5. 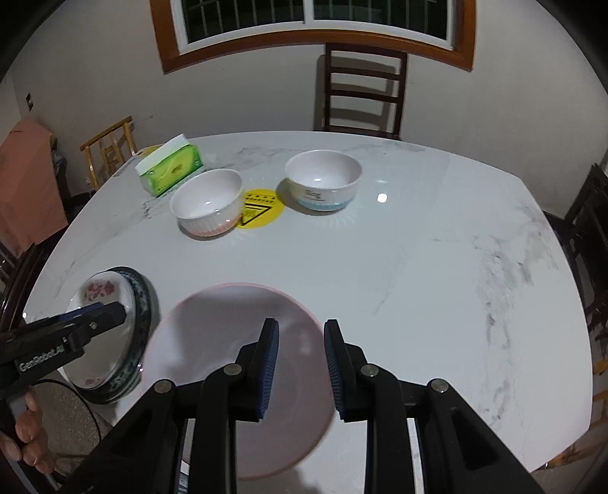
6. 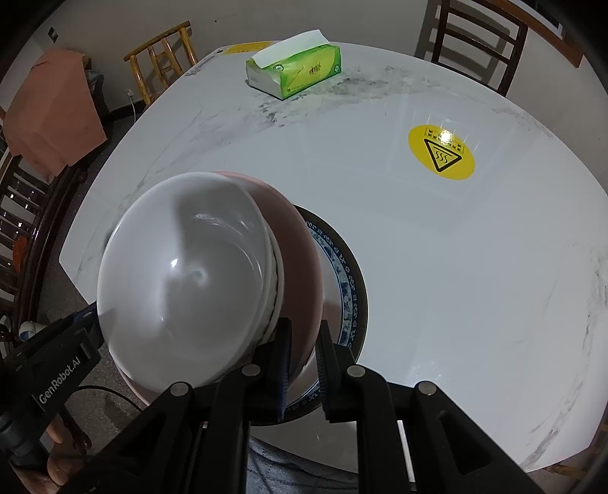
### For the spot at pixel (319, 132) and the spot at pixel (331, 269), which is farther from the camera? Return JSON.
{"answer": "spot at pixel (319, 132)"}

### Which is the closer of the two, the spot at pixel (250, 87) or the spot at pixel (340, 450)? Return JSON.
{"answer": "spot at pixel (340, 450)"}

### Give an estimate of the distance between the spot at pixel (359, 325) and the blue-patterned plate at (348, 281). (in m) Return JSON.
{"answer_m": 0.035}

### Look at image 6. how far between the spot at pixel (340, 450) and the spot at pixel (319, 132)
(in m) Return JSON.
{"answer_m": 0.352}

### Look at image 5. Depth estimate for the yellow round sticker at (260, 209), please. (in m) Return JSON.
{"answer_m": 0.361}

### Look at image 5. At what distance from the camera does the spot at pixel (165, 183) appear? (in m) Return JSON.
{"answer_m": 0.410}

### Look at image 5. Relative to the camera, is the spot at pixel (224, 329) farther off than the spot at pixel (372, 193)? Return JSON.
{"answer": false}

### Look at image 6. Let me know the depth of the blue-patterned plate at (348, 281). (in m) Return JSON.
{"answer_m": 0.181}

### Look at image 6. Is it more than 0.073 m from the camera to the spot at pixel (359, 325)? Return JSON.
{"answer": true}

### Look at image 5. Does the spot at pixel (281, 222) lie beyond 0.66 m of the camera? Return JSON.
{"answer": false}

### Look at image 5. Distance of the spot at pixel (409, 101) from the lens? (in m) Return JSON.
{"answer_m": 0.813}

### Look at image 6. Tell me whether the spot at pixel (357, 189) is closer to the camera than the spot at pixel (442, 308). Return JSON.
{"answer": false}

